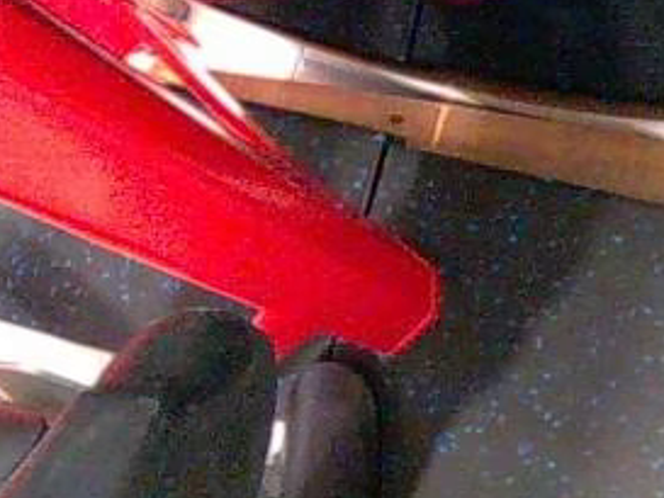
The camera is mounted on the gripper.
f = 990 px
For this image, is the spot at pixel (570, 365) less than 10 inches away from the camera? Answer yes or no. no
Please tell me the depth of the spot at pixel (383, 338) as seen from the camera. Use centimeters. 60.0
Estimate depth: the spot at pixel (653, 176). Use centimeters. 64.5
